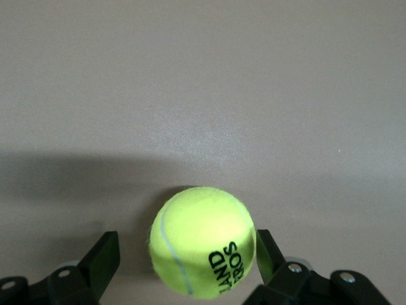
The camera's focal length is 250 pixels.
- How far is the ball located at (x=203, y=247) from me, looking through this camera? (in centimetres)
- 12.8 cm, roughly.
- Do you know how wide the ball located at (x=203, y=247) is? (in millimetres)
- Around 65 mm, I'd say.
